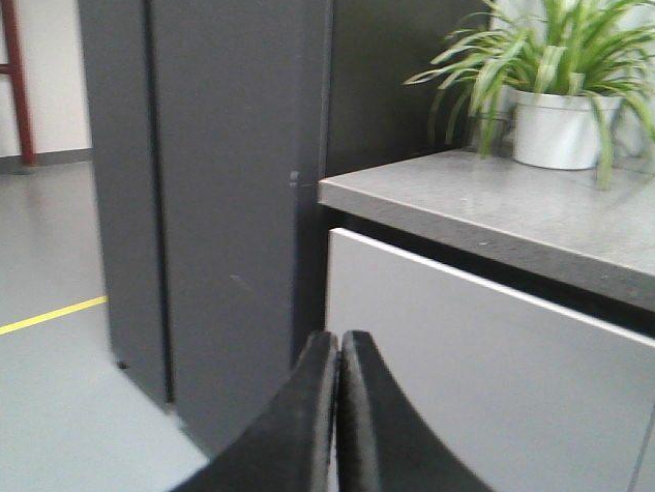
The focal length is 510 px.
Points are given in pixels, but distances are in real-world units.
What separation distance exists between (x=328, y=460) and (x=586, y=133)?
97.8cm

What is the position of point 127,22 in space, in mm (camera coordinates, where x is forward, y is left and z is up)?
(1153, 458, 513)

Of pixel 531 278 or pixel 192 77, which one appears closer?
pixel 531 278

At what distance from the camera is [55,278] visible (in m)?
2.381

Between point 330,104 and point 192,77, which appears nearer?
point 330,104

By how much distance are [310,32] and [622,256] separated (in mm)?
546

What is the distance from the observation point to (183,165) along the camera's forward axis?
1.130 metres

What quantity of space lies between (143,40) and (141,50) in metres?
0.023

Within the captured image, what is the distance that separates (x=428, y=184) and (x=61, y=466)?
119.4cm

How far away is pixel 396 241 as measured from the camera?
0.755 m

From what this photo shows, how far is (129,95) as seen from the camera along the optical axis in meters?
1.222

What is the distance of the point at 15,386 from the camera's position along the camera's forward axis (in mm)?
1631

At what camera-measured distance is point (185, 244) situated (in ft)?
3.930

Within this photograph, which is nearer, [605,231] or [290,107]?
[605,231]

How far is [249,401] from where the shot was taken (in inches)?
44.70

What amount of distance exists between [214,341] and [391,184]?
2.027 feet

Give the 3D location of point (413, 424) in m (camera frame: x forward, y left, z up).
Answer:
(0.082, -0.013, -0.028)

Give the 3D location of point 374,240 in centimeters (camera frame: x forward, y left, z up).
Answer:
(77.3, -7.0, 0.8)

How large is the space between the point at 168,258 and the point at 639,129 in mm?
1096

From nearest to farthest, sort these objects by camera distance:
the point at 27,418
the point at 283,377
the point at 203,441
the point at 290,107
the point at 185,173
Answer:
the point at 290,107 < the point at 283,377 < the point at 185,173 < the point at 203,441 < the point at 27,418

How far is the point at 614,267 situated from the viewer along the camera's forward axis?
0.549m

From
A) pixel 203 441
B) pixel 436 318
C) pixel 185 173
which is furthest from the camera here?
pixel 203 441

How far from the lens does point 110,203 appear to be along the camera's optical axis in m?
1.444
